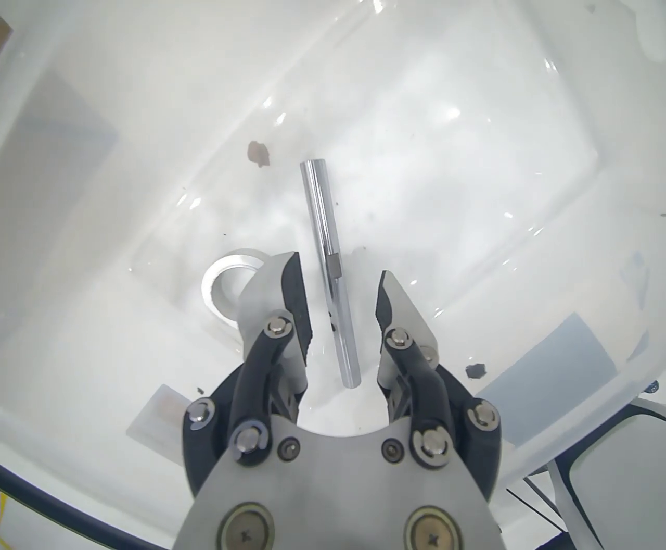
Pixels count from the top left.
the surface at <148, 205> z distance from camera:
146 millimetres
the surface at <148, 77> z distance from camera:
125 millimetres
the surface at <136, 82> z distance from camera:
125 millimetres
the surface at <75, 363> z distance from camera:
176 millimetres
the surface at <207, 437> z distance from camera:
65 millimetres
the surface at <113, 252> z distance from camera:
152 millimetres
